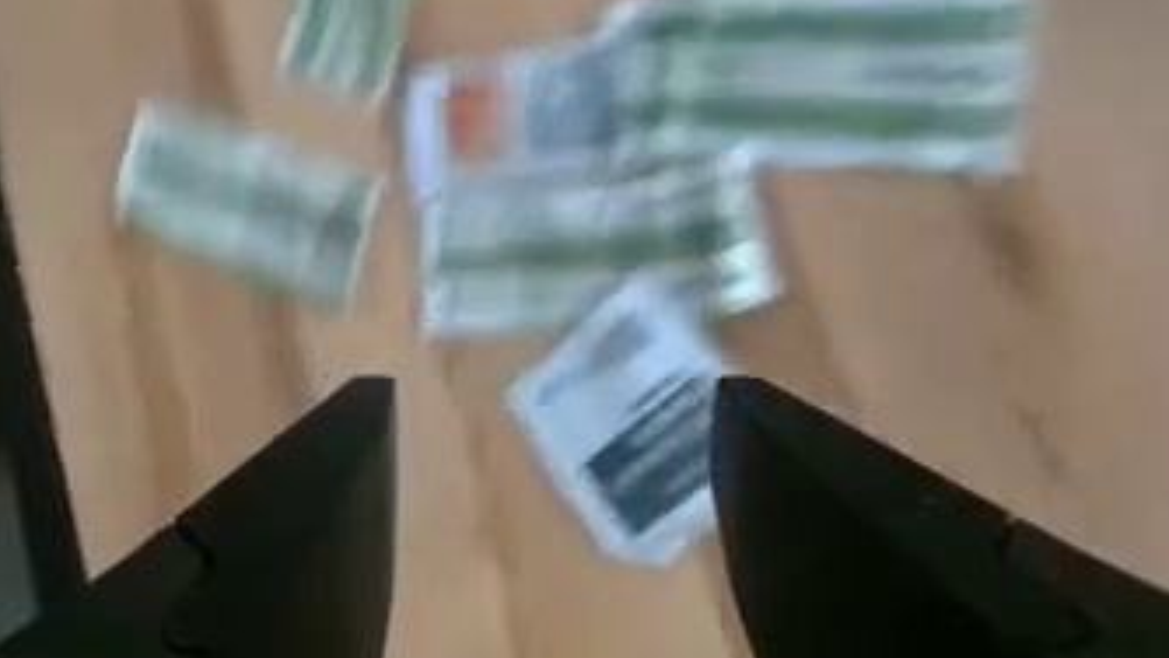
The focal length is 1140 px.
> Does the green-and-white strip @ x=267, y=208 come after or before the image centre in a left-to-right scan?
before
> To spot the green-and-white strip near the end of an edge-to-edge sweep of the photo, should the sweep begin at the right or left edge?
right
